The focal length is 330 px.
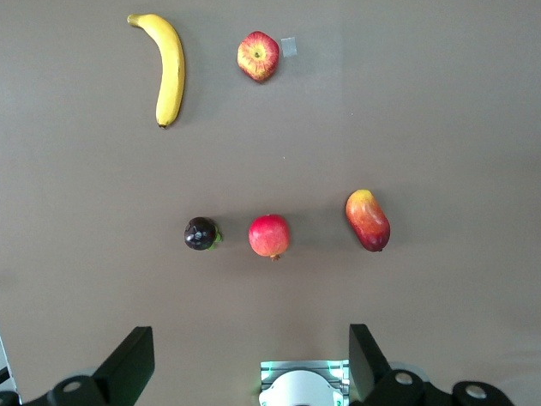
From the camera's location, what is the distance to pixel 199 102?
0.610 m

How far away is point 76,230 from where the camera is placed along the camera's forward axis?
68.1 cm

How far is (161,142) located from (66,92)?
0.636 ft

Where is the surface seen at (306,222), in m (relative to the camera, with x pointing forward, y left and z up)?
(0.654, -0.071, -0.039)

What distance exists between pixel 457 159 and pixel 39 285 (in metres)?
0.891

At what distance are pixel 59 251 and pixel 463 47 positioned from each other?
866 mm

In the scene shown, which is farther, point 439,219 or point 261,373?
point 261,373

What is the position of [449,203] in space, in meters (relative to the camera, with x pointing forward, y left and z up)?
(0.630, -0.344, -0.002)

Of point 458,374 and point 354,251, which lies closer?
point 354,251

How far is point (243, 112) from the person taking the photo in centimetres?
61.0

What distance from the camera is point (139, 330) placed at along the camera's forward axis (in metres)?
0.155

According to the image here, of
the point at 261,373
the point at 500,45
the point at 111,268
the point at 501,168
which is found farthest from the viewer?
the point at 261,373

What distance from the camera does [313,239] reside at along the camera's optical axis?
661 millimetres

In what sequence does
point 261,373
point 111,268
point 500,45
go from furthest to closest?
point 261,373 → point 111,268 → point 500,45

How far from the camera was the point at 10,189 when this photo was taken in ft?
2.184

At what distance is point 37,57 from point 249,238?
19.86 inches

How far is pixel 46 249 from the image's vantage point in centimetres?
69.4

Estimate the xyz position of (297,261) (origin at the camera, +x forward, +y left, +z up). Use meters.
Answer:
(0.675, -0.054, -0.119)

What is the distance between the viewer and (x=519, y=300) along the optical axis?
0.673m

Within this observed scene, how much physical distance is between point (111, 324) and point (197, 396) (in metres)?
0.259

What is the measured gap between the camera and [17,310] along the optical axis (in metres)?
0.733

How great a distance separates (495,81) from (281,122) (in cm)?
38.2

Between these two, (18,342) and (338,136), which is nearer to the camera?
(338,136)
